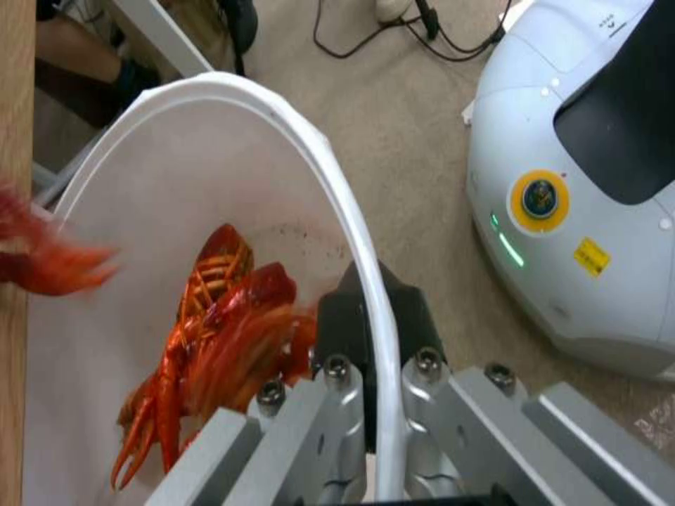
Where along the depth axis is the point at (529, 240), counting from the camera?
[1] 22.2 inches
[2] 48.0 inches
1
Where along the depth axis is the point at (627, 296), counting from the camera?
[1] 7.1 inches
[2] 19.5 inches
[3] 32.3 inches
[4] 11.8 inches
2
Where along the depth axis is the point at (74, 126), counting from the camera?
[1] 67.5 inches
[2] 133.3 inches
1
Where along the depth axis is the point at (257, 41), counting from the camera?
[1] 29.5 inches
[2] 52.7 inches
2
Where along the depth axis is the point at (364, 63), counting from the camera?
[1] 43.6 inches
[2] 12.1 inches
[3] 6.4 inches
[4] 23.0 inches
1
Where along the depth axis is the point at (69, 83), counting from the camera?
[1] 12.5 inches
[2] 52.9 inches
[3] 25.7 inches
2
